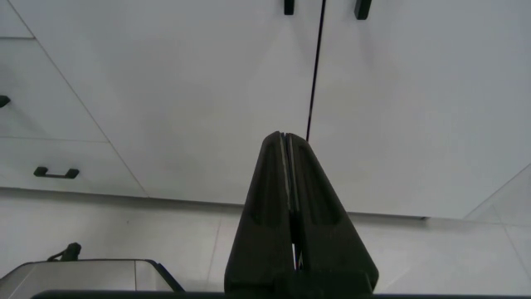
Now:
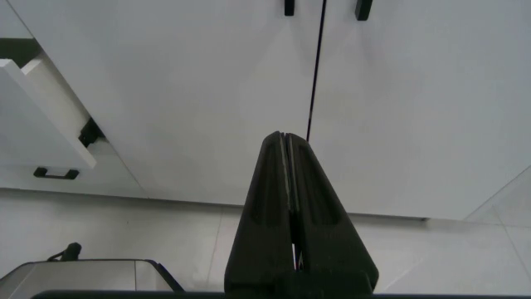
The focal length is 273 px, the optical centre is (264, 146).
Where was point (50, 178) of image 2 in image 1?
[50, 177]
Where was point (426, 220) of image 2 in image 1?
[426, 219]
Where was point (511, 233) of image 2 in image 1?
[511, 233]
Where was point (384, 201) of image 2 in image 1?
[384, 200]
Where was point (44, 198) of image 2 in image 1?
[44, 197]
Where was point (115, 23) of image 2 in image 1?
[115, 22]
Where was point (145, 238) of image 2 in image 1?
[145, 238]
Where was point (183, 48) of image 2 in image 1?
[183, 47]
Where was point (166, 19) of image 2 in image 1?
[166, 18]
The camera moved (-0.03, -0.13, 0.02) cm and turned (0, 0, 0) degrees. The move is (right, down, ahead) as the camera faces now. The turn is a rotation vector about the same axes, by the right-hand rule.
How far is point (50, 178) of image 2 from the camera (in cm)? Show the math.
In image 1: (50, 177)
Lens distortion: small
Corrected for the turn = (50, 177) rotated by (0, 0, 0) degrees = (50, 177)
Parallax in y = 177 - 178 = -1 px, too small to triangulate
Depth ≈ 67.1 cm
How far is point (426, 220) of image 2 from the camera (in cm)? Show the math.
In image 1: (426, 219)
Lens distortion: small
Corrected for the turn = (426, 219) rotated by (0, 0, 0) degrees = (426, 219)
Parallax in y = 219 - 220 = -1 px, too small to triangulate
Depth ≈ 80.5 cm
